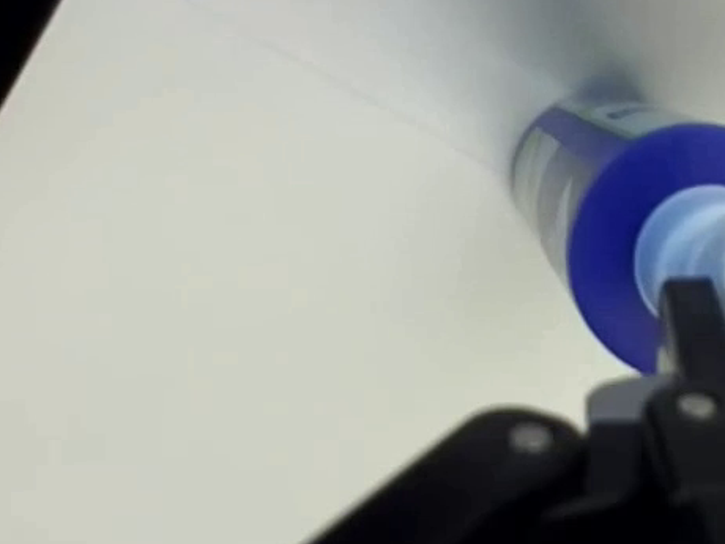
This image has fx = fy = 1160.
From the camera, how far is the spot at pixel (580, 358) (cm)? 37.4cm
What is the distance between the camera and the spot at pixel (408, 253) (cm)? 37.0cm
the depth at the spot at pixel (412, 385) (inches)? 14.9in
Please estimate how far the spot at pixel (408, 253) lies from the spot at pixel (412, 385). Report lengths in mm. 44mm
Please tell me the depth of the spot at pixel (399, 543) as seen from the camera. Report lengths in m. 0.105m
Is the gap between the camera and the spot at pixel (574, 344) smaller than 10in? no
